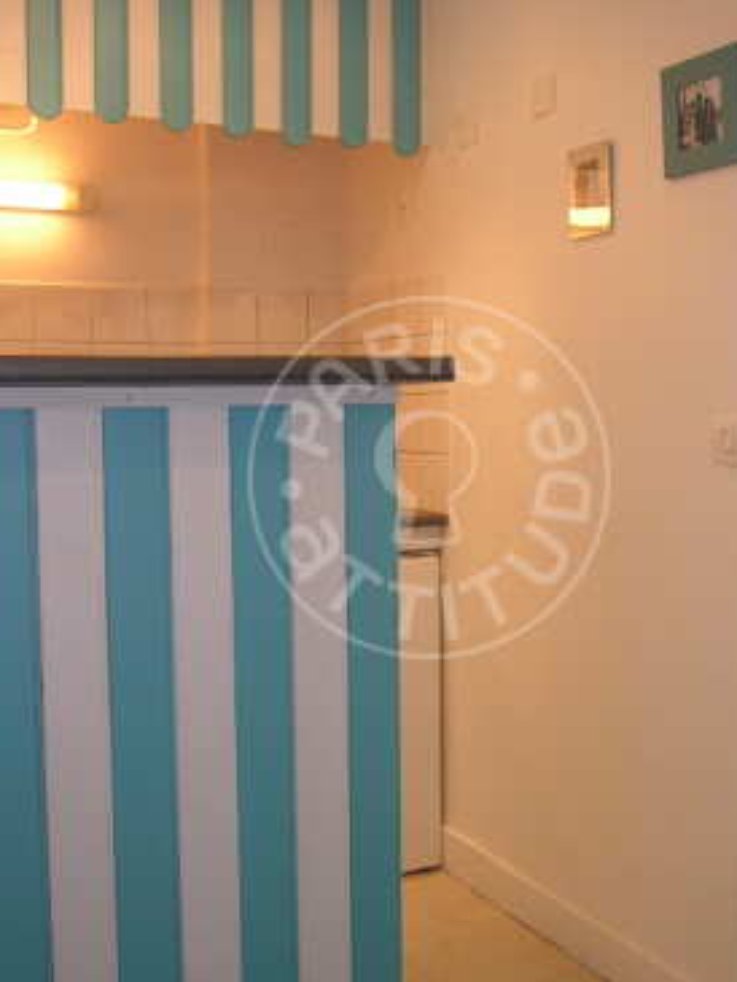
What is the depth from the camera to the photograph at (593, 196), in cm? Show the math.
Edge pixels: (591, 144), (591, 238)
Actual size across the line of sight ≈ 19.2 cm
Apparent size = 238 - 144 = 94 px
Focal length ≈ 1120 px
Distance = focal length × actual size / apparent size = 1120 × 19.2 / 94 = 228.8 cm
